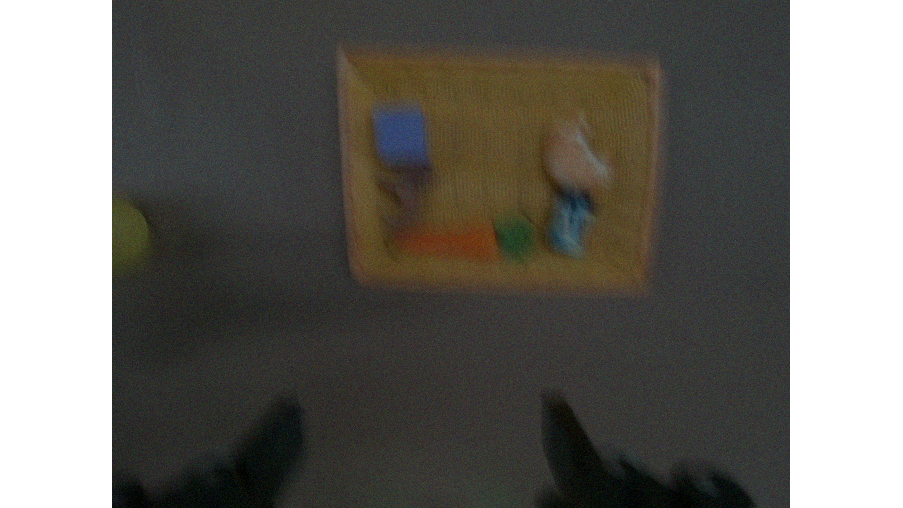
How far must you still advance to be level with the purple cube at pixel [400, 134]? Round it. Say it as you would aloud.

thirty-six centimetres

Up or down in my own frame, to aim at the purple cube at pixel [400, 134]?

up

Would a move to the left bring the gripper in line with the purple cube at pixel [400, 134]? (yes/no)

yes

